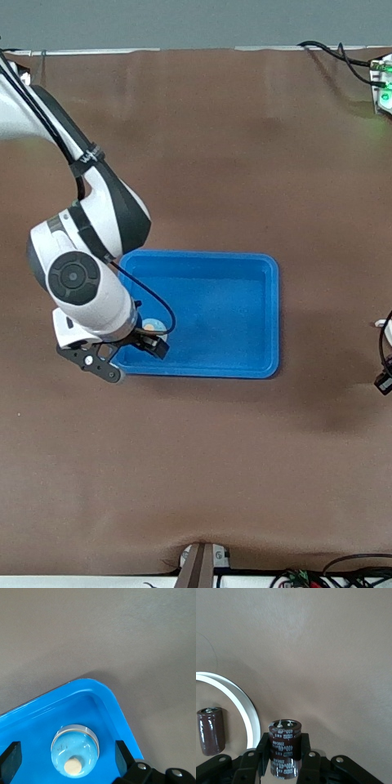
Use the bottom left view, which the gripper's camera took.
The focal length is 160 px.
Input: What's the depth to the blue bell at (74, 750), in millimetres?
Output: approx. 185 mm
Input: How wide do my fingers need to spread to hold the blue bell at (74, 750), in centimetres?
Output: approx. 6.0 cm
